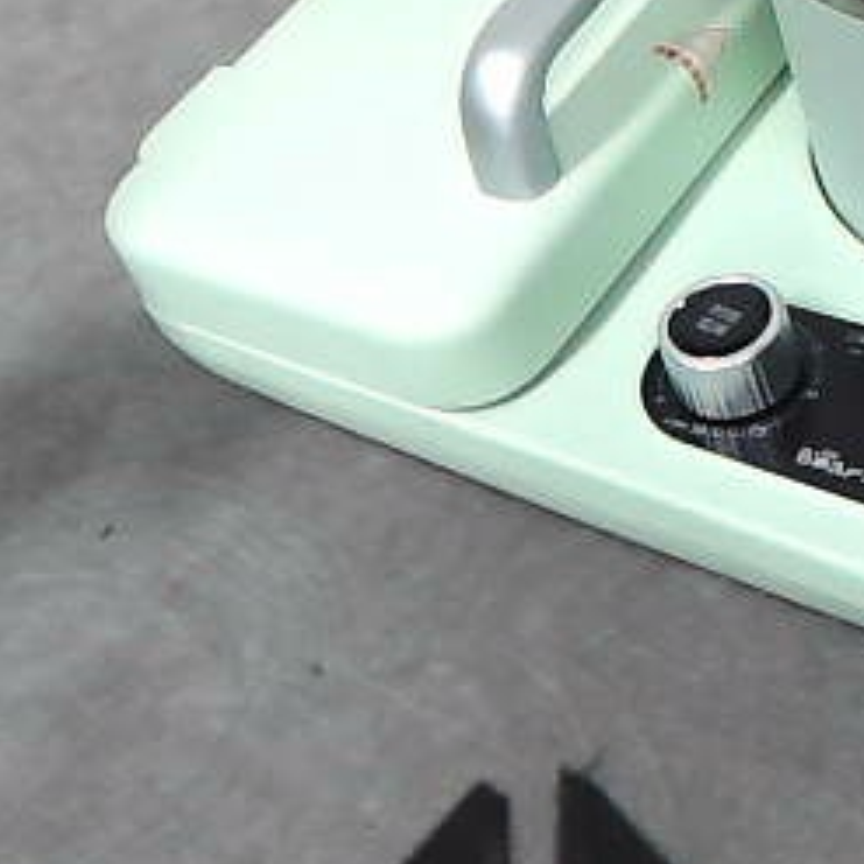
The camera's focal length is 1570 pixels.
Suppose the image is cut down the middle and the two halves trade places. Would the knob seen at 732,358 then sit in the right-hand half? Return JSON.
=> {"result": "no"}
Moving sideways, through which edge could the knob seen at 732,358 leave the frame only after the longer trip: left or right? Return JSON.
=> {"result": "left"}
